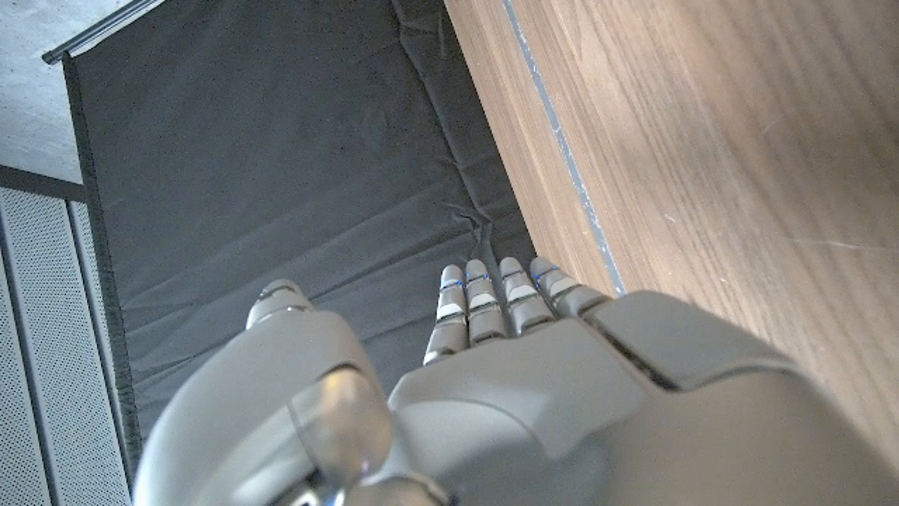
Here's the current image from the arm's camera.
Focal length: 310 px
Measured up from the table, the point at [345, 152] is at 27.2 cm.
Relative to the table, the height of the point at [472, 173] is 5.9 cm.
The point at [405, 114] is 13.9 cm above the table.
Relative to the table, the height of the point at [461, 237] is 11.5 cm.
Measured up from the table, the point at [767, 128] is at 0.0 cm.
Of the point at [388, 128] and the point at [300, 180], the point at [300, 180] is higher.
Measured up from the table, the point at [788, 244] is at 0.0 cm.
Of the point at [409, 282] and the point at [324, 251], the point at [324, 251] is higher.
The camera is 12.6 cm above the table.
